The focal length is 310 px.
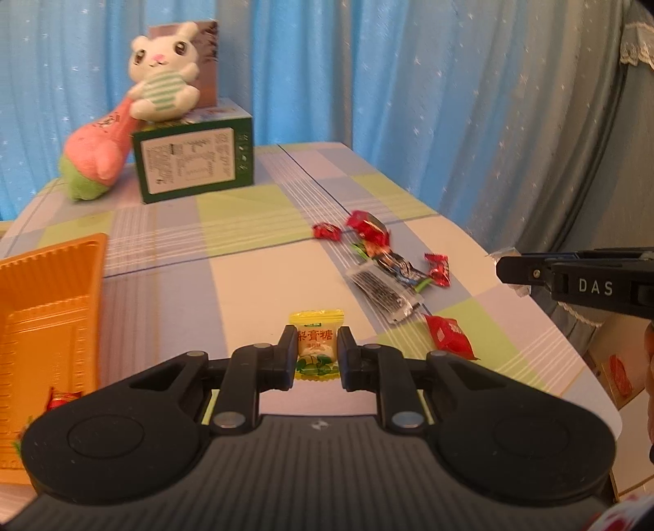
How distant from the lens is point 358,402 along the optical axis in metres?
0.24

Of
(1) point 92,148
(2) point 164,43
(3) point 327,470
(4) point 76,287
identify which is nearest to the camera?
(3) point 327,470

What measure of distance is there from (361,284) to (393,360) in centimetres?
24.9

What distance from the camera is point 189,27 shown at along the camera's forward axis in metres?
0.39

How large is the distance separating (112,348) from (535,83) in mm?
1241

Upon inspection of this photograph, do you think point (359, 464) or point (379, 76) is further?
point (379, 76)

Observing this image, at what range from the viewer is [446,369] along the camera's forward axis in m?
0.08

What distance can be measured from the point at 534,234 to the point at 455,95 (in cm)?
75.8

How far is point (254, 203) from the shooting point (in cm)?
48.1

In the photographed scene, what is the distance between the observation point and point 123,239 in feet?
1.25

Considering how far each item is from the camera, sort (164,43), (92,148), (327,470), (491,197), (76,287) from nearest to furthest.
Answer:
(327,470)
(76,287)
(164,43)
(92,148)
(491,197)

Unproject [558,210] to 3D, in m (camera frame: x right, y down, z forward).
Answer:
(1.002, -0.199, 0.979)

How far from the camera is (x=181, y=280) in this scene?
0.34 meters

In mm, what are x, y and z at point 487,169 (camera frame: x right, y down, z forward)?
(602, -319, 943)

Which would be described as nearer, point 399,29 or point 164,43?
point 164,43

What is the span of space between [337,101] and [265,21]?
0.29 metres

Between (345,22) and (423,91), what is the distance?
0.30 m

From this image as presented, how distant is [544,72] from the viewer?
0.66 meters

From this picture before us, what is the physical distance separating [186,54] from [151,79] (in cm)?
7.1

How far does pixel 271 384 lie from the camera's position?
3.74 inches

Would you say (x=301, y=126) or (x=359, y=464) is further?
(x=301, y=126)

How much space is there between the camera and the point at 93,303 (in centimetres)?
21.2

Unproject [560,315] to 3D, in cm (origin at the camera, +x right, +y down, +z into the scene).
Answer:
(99.3, 23.7, 95.0)
